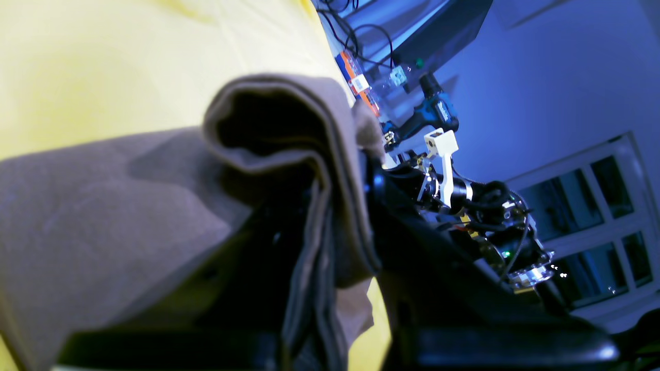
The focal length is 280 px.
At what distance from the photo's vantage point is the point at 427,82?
2.364 ft

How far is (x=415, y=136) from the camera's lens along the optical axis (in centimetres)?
78.3

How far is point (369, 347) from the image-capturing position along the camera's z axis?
0.233 m

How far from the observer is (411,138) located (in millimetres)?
788

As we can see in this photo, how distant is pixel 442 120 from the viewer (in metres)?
0.701
